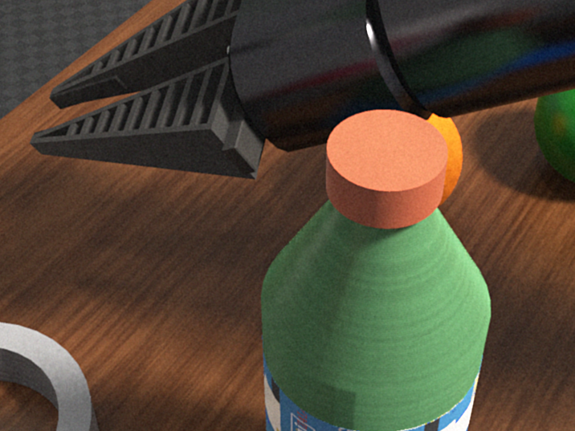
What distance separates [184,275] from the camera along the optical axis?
0.481 m

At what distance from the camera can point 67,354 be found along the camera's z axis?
0.421 m

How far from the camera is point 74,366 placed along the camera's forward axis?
41.6cm

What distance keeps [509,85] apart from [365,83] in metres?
0.043

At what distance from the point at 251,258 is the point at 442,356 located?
0.220 m

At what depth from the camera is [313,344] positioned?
27.8 centimetres

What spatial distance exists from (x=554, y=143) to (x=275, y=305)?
0.810 ft

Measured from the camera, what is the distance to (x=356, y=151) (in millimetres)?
257

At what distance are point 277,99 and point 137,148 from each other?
0.067 meters

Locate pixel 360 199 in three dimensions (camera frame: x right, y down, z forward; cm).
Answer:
(1.8, -0.4, 25.1)

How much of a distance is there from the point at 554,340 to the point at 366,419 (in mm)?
193

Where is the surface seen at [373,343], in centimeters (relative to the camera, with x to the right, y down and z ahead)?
(2.3, 3.4, 27.1)

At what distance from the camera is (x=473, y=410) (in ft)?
1.405

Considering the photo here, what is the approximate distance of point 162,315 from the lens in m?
0.465

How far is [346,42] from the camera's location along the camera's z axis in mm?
315

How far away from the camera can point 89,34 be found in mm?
2135

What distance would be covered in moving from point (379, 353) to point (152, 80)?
18.1 cm

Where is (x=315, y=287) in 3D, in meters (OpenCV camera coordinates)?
(0.007, 0.019, 0.275)
